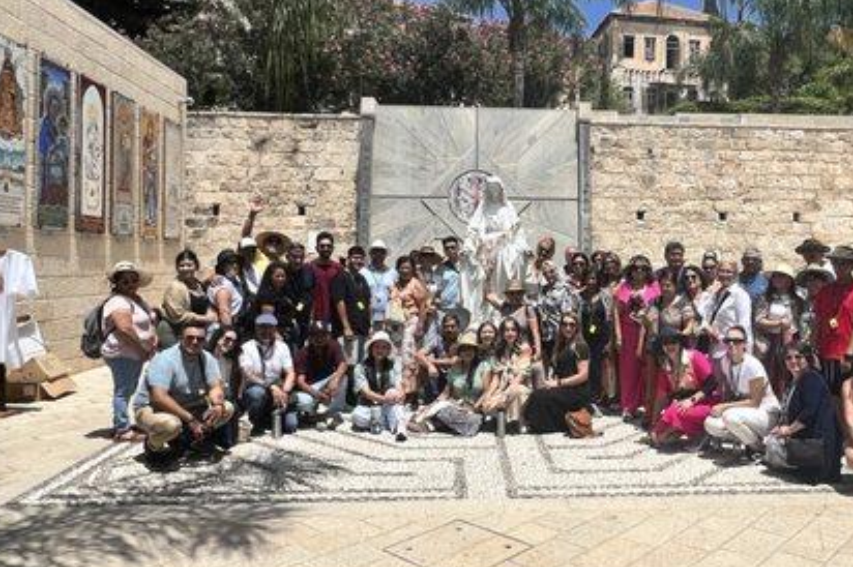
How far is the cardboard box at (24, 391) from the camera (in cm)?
839.1
